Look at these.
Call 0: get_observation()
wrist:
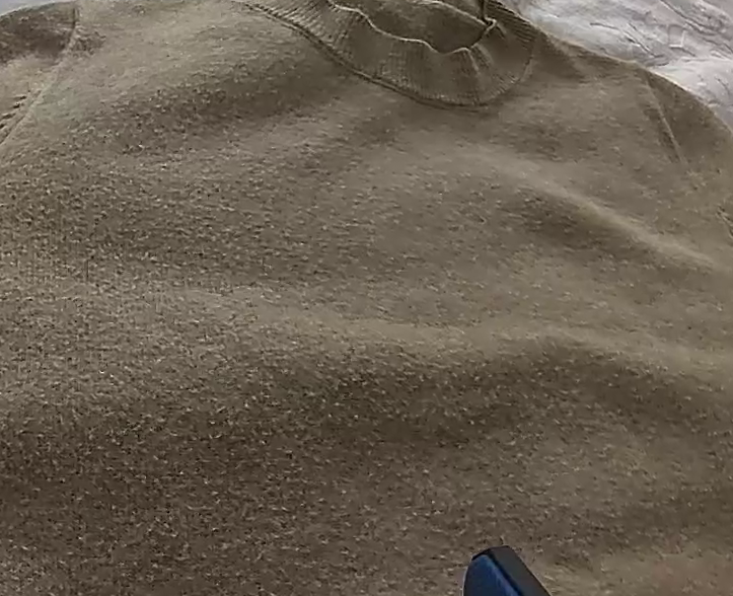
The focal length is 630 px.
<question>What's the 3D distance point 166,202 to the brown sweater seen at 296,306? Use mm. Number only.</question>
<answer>55</answer>
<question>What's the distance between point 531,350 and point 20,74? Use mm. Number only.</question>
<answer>227</answer>
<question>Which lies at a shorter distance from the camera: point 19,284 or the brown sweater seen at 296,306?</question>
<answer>point 19,284</answer>
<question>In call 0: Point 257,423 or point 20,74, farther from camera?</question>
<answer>point 20,74</answer>
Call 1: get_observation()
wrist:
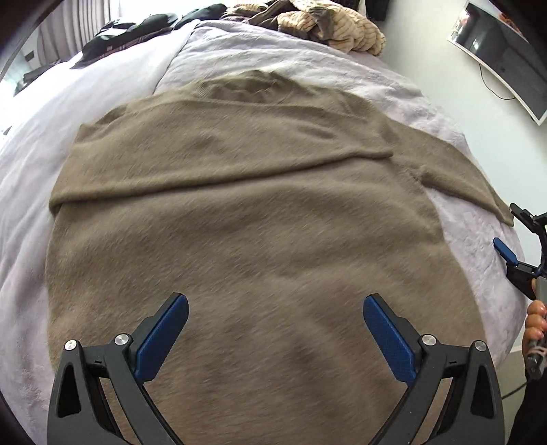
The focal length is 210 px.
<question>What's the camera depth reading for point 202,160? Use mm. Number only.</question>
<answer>173</answer>
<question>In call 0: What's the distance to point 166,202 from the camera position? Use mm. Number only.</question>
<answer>192</answer>
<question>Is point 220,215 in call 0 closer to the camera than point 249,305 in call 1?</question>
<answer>No</answer>
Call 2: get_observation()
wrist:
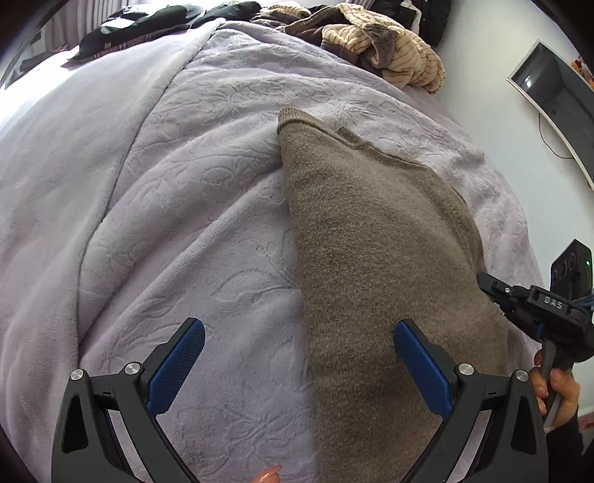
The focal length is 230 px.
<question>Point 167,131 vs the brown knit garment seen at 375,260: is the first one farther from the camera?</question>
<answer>Yes</answer>
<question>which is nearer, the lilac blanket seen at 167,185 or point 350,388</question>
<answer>point 350,388</answer>
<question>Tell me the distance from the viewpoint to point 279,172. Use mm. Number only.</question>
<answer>188</answer>
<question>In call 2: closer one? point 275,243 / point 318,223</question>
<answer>point 318,223</answer>
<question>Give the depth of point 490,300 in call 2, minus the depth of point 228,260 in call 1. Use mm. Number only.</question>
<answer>30</answer>
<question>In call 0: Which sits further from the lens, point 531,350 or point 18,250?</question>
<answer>point 531,350</answer>
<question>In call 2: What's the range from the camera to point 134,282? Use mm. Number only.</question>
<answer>122</answer>
